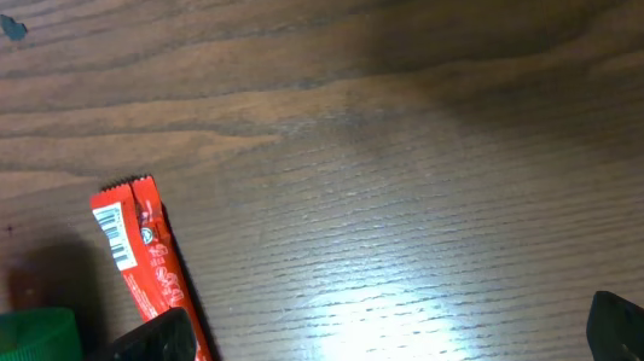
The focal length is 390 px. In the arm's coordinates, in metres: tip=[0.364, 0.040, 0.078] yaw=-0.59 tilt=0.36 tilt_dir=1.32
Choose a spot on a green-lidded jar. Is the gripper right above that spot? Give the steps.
Green-lidded jar: pixel (39, 343)
Going straight down, the gripper lands at: (405, 250)
Gap right in the image: about -0.164 m
Gap up in the image: about -0.041 m
Image right, in the arm's axes = (cos(yaw), sin(yaw)) = (cos(-0.59), sin(-0.59)) = (0.831, -0.556)
Image up, in the arm's axes = (-sin(yaw), cos(yaw)) = (0.556, 0.831)
Move = gap right * image right + gap up * image up = -0.164 * (0.831, -0.556) + (-0.041) * (0.556, 0.831) = (-0.159, 0.057) m
Goal = tip + move = (0.364, 0.040) + (-0.159, 0.057) = (0.205, 0.097) m
Length of the move = sqrt((-0.159)^2 + 0.057^2) = 0.169 m
Lined up (within 0.02 m)? 0.169 >= 0.02, so no
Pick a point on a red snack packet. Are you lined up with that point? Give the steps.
Red snack packet: pixel (127, 207)
Going straight down, the gripper lands at: (405, 250)
Gap right in the image: about -0.138 m
Gap up in the image: about 0.019 m
Image right, in the arm's axes = (cos(yaw), sin(yaw)) = (cos(-0.59), sin(-0.59)) = (0.831, -0.556)
Image up, in the arm's axes = (-sin(yaw), cos(yaw)) = (0.556, 0.831)
Move = gap right * image right + gap up * image up = -0.138 * (0.831, -0.556) + 0.019 * (0.556, 0.831) = (-0.104, 0.093) m
Goal = tip + move = (0.364, 0.040) + (-0.104, 0.093) = (0.260, 0.133) m
Length of the move = sqrt((-0.104)^2 + 0.093^2) = 0.140 m
Lined up (within 0.02 m)? 0.140 >= 0.02, so no
